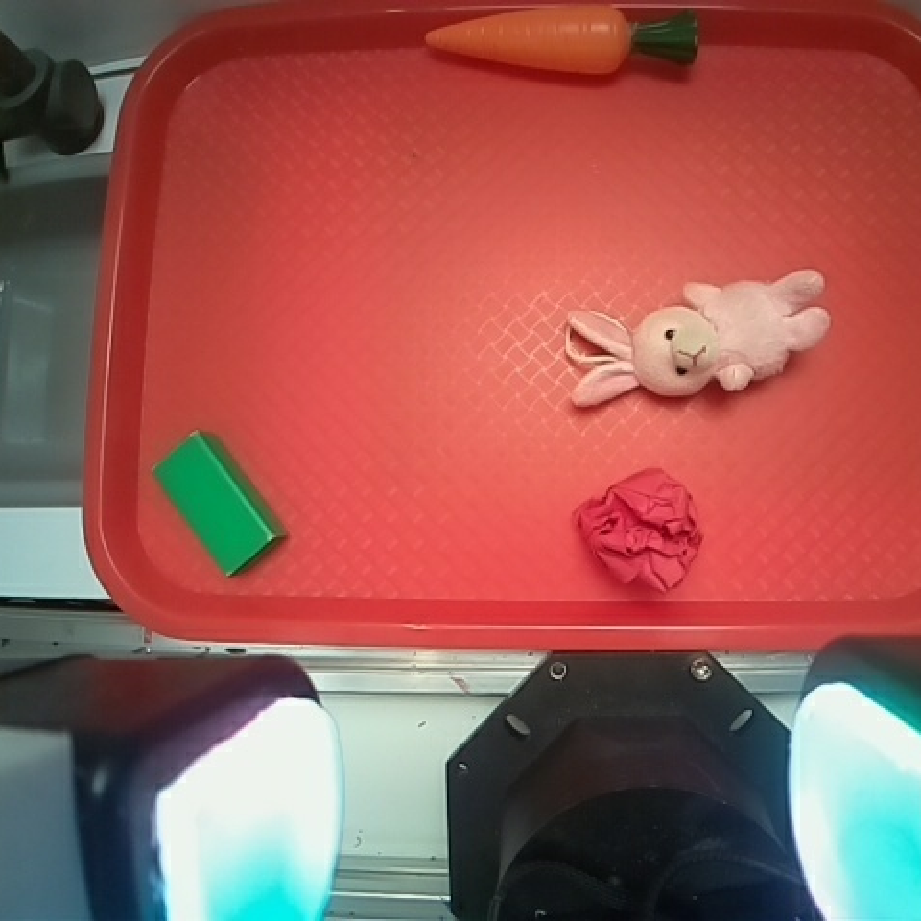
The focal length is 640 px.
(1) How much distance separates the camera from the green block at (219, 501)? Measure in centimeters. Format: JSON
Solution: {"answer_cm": 27.7}
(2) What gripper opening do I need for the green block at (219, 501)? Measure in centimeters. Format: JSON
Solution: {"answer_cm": 3.4}
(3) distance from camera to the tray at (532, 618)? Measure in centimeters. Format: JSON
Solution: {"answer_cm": 27.1}
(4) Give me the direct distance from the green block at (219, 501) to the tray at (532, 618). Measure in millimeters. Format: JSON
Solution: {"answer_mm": 148}
